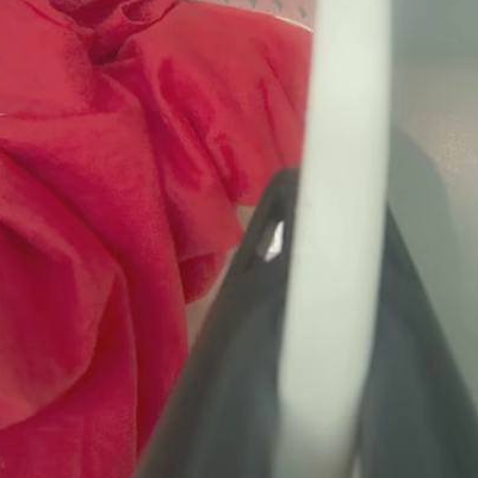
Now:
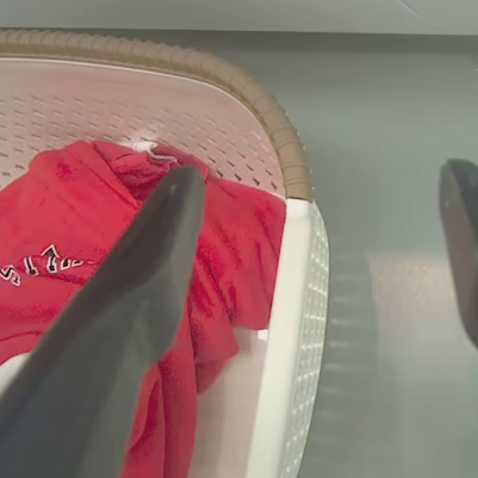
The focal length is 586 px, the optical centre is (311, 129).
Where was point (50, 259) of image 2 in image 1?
out of view
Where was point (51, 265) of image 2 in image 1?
out of view
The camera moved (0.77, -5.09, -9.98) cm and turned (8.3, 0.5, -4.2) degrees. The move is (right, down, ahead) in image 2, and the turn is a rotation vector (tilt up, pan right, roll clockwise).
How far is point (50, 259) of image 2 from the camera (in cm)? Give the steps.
In image 1: out of view, so can't triangulate
Depth by eye ≈ 28.9 cm
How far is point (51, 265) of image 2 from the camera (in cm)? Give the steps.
In image 1: out of view, so can't triangulate
Depth by eye ≈ 28.9 cm
